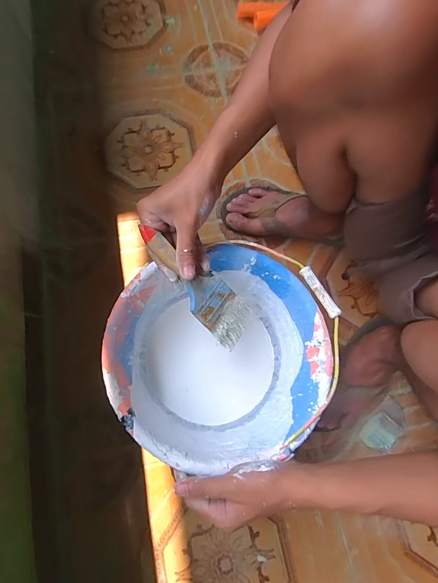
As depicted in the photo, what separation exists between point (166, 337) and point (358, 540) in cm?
46.1

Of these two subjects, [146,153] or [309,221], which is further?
[146,153]

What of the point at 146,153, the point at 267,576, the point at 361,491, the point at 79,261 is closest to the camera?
the point at 361,491

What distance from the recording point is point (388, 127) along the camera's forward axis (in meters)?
0.26

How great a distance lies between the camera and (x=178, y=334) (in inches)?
21.72

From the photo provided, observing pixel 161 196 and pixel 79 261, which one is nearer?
pixel 161 196

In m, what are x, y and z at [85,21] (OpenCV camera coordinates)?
(-0.341, -0.679, 0.785)

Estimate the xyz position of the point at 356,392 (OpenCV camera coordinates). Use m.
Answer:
(0.228, 0.172, 0.577)

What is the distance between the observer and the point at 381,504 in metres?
0.33

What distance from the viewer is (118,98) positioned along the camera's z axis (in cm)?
73.7

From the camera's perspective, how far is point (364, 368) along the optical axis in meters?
0.56

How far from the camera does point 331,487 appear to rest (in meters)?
0.34

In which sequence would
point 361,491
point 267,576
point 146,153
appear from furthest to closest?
1. point 146,153
2. point 267,576
3. point 361,491

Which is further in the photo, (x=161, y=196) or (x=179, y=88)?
(x=179, y=88)

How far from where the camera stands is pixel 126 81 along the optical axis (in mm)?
751

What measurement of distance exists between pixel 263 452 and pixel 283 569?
0.29 metres

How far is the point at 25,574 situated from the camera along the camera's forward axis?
40.5 cm

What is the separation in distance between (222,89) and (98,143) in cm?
32.4

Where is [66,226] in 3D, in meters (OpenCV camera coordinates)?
(-0.321, -0.135, 0.644)

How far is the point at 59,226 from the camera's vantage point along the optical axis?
2.093ft

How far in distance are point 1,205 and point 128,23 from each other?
61.7cm

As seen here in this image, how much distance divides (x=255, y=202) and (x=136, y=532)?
63.7cm

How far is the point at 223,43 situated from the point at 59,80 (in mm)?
416
